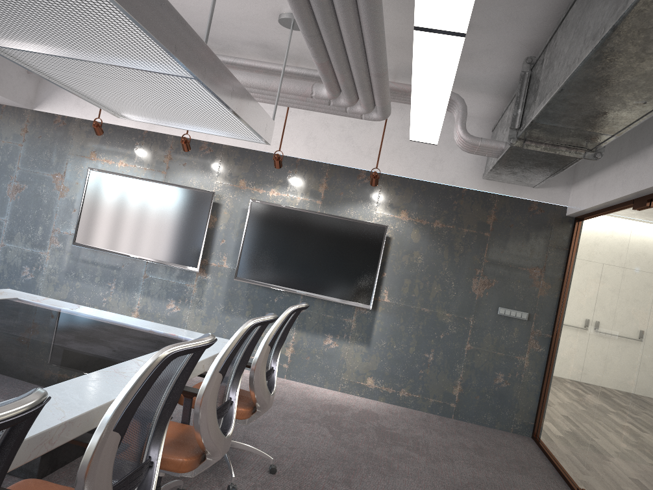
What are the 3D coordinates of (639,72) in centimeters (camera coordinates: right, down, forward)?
(152, -84, 280)

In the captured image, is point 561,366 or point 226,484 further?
point 561,366

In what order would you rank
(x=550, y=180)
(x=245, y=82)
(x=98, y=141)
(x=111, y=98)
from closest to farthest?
(x=111, y=98)
(x=245, y=82)
(x=550, y=180)
(x=98, y=141)

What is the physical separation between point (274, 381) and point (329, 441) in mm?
1183

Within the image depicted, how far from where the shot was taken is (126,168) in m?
7.00

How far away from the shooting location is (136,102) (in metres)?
4.20

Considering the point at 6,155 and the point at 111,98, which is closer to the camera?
the point at 111,98

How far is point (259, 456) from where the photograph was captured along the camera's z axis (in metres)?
4.09

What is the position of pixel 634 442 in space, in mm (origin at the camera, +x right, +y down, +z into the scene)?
(2058, 1323, 3847)

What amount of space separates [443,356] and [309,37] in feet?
13.3

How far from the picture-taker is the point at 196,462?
270 cm

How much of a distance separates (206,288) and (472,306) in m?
3.07

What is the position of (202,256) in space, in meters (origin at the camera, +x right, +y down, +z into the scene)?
(-1.47, 0.14, 6.82)

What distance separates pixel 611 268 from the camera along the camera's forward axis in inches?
194

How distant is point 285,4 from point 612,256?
3.45 meters

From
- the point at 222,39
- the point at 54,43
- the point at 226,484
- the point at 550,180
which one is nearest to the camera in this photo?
the point at 54,43

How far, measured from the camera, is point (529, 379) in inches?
247

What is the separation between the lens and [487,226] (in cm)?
640

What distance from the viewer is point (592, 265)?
5456 mm

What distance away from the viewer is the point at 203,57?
3101 mm

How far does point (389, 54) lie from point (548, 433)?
401cm

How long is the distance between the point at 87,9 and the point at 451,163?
472cm

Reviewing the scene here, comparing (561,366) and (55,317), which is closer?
(55,317)
